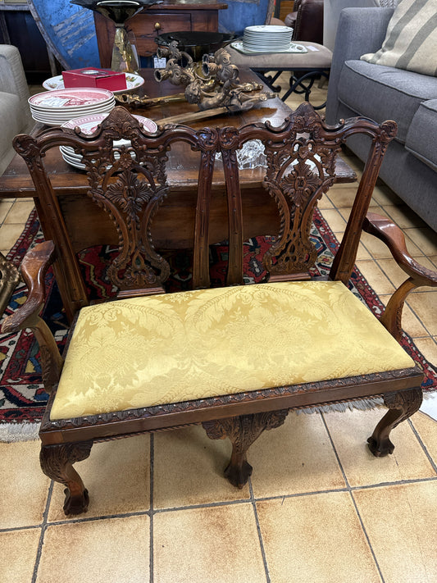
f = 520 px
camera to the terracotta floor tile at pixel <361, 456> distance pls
4.8 ft

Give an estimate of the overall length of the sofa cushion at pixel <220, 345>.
2.5 ft

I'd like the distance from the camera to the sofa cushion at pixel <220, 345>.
4.0 ft

